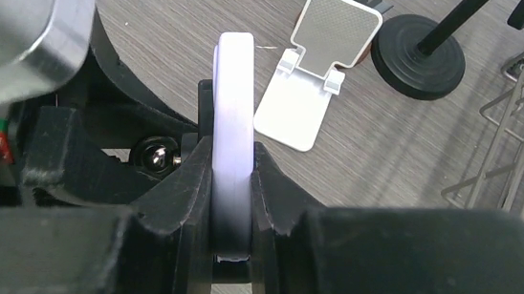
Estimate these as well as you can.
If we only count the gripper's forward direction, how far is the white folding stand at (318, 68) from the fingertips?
around 18.5 centimeters
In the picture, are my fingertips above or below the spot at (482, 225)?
above
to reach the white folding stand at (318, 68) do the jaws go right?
yes
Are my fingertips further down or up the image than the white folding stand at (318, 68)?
down
